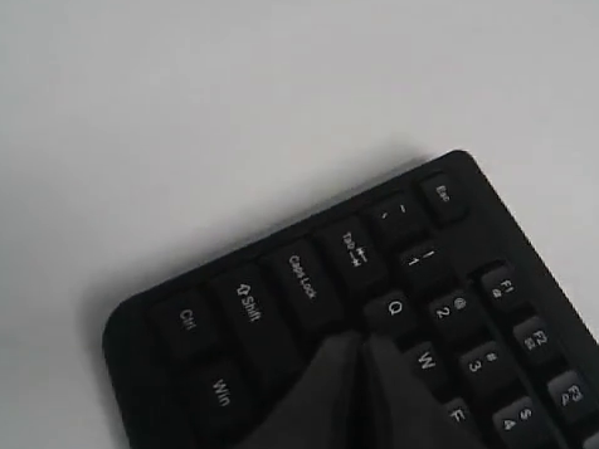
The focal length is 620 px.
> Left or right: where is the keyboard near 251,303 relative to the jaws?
Left!
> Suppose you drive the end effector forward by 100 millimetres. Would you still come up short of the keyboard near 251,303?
no
